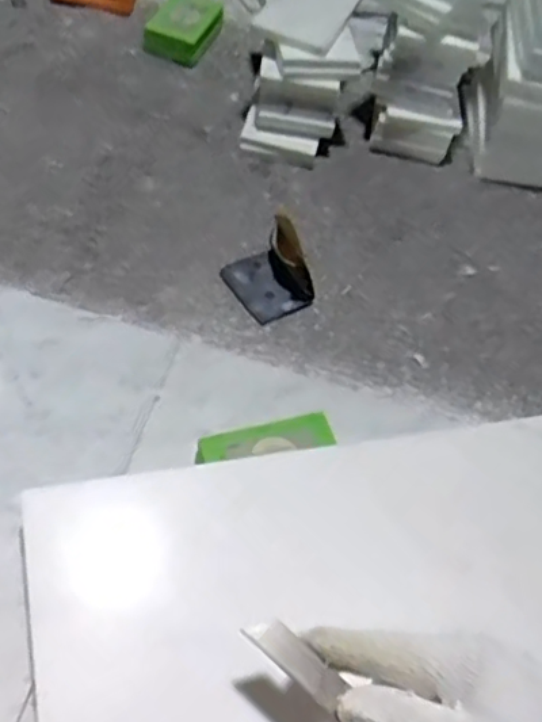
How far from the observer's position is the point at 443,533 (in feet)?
1.655

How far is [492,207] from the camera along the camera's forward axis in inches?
30.84

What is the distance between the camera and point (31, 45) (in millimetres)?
846

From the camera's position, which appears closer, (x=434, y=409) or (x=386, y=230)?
(x=434, y=409)

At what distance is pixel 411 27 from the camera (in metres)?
0.719

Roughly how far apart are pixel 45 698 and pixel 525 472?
1.104ft

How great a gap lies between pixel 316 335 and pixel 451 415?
0.125m

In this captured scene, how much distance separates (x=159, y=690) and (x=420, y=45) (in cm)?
60.2

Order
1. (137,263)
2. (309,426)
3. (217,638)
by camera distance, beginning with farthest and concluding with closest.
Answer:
(137,263), (309,426), (217,638)

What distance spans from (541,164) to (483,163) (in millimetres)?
59

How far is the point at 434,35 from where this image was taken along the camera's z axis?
0.721 metres

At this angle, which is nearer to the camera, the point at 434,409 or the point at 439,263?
the point at 434,409

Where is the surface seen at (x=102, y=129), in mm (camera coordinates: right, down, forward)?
(-169, -232, 760)

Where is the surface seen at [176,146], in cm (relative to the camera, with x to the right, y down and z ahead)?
(-9.5, -21.5, 76.4)

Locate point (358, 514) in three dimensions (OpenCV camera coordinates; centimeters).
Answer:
(5.6, 9.8, 49.9)

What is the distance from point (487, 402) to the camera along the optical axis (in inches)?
24.48

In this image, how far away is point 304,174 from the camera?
0.760 metres

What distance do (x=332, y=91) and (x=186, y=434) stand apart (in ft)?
1.240

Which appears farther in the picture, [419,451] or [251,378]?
[251,378]

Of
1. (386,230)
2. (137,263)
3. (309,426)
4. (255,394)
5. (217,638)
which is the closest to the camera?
(217,638)

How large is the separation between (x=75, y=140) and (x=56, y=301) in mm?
212

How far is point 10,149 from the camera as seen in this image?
2.374ft

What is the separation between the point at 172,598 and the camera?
0.443 meters
